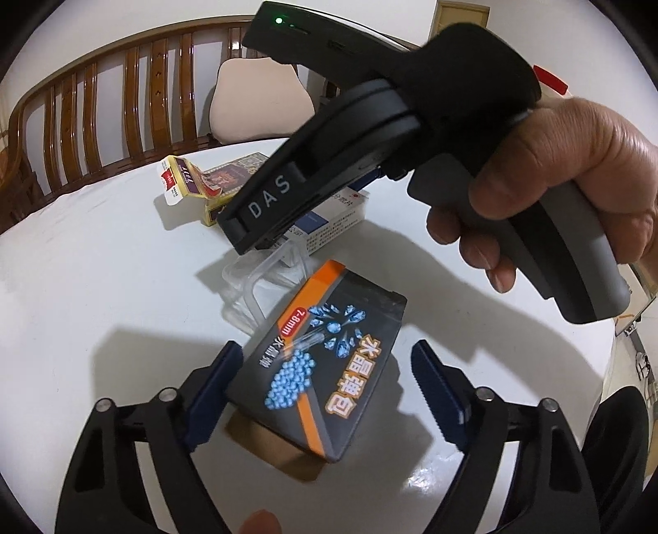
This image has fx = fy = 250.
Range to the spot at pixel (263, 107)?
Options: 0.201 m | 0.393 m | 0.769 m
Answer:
0.769 m
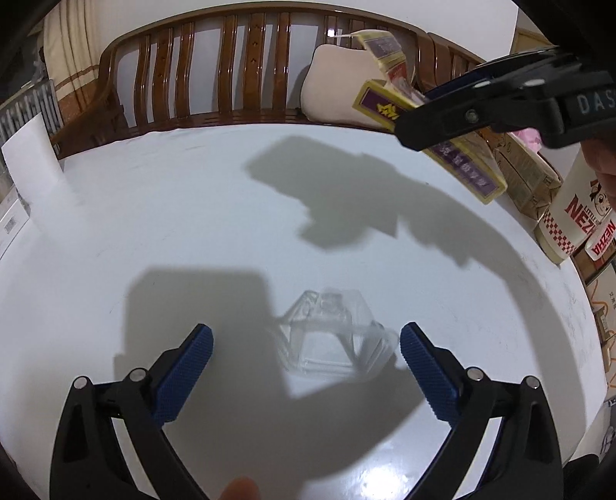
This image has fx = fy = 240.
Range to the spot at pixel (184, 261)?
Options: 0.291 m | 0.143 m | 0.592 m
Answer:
0.143 m
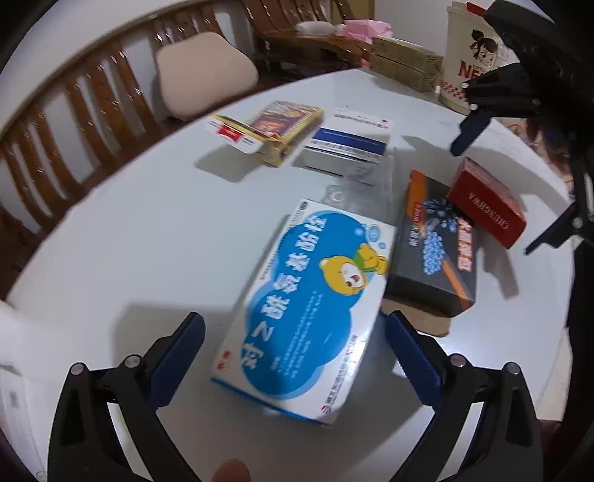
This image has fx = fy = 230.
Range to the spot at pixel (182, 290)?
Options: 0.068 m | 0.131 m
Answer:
0.131 m
